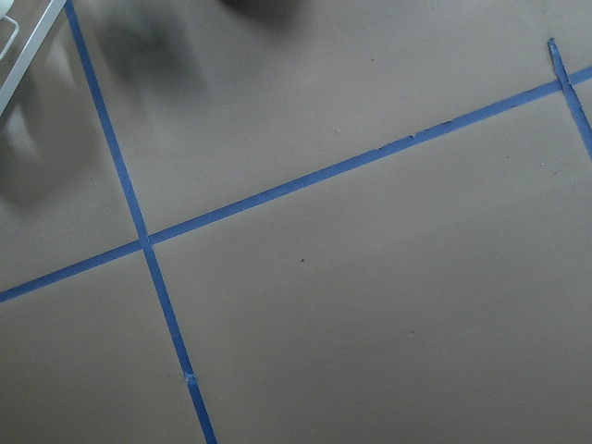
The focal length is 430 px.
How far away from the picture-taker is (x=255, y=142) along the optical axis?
1.320 ft

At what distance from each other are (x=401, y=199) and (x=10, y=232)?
0.39m

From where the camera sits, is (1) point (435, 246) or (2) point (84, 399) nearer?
(1) point (435, 246)

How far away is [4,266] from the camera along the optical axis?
435mm

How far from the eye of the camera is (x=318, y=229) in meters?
0.39

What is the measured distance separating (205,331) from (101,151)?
204 mm

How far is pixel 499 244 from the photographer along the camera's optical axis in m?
0.37

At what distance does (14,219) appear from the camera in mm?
435

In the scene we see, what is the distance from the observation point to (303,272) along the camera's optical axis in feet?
1.29

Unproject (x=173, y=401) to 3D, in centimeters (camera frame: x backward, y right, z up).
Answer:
(-40.5, -11.6, -16.7)

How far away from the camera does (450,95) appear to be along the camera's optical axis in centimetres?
37.9

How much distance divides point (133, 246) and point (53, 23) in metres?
0.24

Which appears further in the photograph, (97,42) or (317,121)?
(97,42)

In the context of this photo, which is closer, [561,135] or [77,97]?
[561,135]

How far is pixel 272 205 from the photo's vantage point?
0.40 metres

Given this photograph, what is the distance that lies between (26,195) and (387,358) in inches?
15.20

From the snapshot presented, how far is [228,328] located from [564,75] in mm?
370

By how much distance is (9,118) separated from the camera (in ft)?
1.44

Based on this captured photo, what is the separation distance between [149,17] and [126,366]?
13.41 inches

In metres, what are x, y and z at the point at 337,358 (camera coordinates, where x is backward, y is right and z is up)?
(-0.385, 0.036, -0.120)

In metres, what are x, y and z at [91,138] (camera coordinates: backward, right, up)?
(-0.426, -0.203, 0.085)
